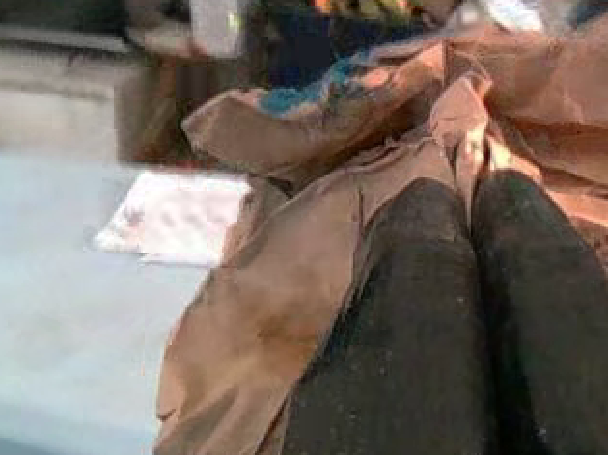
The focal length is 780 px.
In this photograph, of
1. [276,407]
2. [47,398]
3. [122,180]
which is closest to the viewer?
[276,407]

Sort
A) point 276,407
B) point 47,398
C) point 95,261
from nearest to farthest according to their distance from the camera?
1. point 276,407
2. point 47,398
3. point 95,261

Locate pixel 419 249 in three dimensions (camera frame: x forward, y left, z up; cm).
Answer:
(7.3, -1.1, -0.2)

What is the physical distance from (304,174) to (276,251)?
0.017 m

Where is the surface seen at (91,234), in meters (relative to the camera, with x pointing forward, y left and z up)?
(0.972, 0.251, -0.006)

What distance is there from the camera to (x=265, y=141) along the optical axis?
131mm

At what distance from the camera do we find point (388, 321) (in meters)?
0.065

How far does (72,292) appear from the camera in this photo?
0.864 m

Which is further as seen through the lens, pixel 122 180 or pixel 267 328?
pixel 122 180

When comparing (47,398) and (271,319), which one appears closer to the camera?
(271,319)

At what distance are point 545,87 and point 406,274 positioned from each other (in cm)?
6.5

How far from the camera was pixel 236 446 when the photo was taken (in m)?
0.107

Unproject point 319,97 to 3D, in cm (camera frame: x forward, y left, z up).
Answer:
(12.8, -0.3, 2.1)

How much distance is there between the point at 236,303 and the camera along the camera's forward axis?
0.122 m

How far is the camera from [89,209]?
102.3 cm

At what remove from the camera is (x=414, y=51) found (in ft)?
0.414

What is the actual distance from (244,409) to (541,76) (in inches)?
2.66

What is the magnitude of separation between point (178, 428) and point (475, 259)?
0.054m

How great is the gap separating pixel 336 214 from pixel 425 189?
0.093 ft

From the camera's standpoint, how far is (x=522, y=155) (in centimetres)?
12.4

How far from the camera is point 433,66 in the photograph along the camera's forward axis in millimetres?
124

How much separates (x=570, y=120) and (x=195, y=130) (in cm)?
6.3
